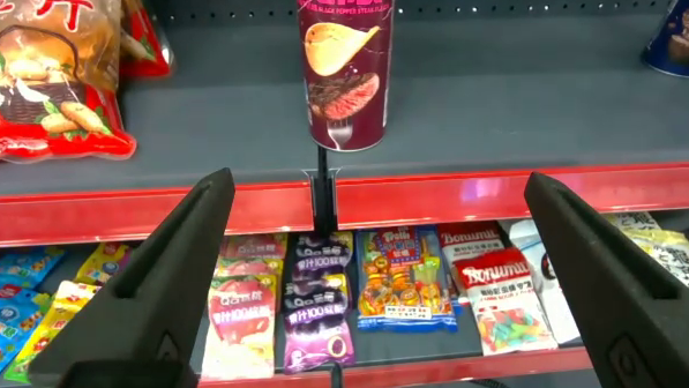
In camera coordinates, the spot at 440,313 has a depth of 24.5 inches.
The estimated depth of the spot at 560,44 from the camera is 16.9 inches.
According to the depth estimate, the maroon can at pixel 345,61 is 9.6 inches from the camera.
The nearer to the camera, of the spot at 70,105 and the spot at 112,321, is the spot at 112,321.
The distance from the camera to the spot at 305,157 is 11.9 inches.
